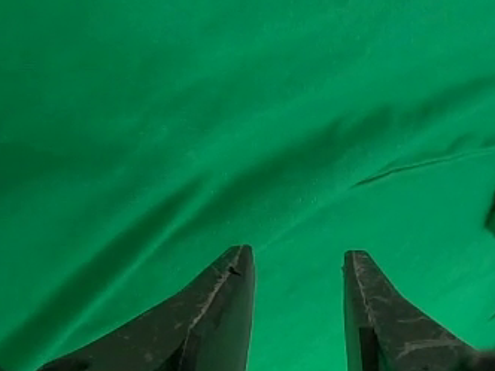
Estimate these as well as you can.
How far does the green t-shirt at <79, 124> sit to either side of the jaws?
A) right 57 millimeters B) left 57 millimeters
B)
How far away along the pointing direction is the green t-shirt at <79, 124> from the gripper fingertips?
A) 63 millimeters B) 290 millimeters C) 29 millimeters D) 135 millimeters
C)
